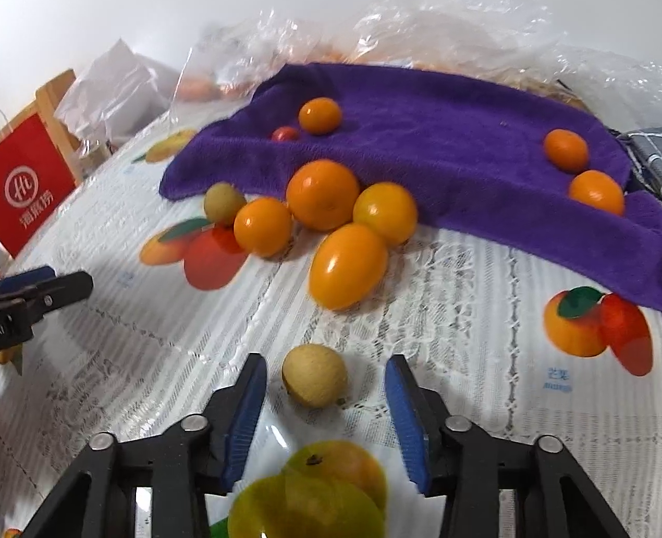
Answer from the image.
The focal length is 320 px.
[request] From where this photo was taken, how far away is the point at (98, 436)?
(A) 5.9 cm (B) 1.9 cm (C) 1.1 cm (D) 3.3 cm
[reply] A
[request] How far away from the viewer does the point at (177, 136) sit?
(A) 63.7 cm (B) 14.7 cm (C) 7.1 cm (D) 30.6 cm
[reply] D
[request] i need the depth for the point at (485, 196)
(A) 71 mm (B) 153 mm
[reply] B
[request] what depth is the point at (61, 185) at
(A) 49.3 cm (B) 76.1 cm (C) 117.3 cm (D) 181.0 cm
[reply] A
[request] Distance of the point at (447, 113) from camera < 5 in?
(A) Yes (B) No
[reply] B
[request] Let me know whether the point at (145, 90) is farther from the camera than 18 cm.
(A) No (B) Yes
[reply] B
